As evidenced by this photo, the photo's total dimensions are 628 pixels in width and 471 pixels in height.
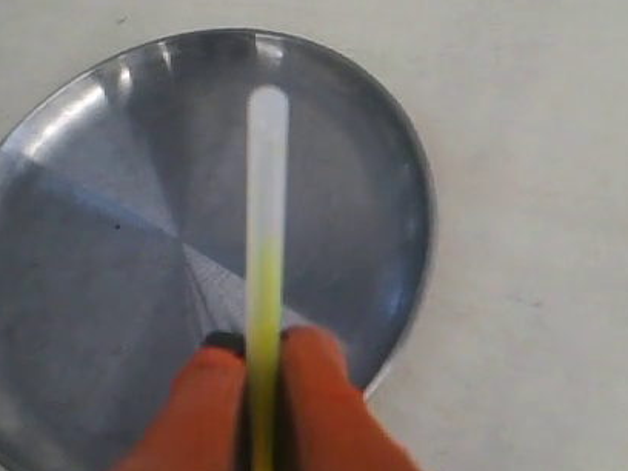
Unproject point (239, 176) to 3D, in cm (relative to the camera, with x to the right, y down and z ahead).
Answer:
(-3.9, -3.1, 39.6)

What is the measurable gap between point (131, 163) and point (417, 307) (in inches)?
7.11

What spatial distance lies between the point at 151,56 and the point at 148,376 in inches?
7.39

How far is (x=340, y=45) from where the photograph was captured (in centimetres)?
42.3

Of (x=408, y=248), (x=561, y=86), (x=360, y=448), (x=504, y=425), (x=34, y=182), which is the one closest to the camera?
(x=360, y=448)

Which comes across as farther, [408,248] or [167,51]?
[167,51]

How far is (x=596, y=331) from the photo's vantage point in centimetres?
32.4

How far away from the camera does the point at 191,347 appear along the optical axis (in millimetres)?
358

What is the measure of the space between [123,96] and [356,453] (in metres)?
0.381

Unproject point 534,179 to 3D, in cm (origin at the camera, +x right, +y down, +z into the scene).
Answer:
(10.2, -2.6, 36.0)

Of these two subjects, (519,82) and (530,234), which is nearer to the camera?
(530,234)

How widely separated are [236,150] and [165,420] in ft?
1.056

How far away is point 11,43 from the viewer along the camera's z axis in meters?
0.486

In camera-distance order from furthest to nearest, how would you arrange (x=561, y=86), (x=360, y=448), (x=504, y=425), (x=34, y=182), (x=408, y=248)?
(x=34, y=182) > (x=561, y=86) > (x=408, y=248) > (x=504, y=425) > (x=360, y=448)

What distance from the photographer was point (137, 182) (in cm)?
40.9

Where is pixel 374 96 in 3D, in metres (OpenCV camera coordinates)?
(0.031, -0.070, 0.382)

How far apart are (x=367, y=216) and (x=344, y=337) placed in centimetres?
6.2

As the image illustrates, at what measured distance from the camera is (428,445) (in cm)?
31.8

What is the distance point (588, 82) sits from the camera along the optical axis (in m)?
0.377

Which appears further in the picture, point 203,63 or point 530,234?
point 203,63

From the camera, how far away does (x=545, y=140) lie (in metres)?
0.368

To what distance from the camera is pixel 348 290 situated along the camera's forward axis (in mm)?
352

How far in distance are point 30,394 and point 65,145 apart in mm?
142
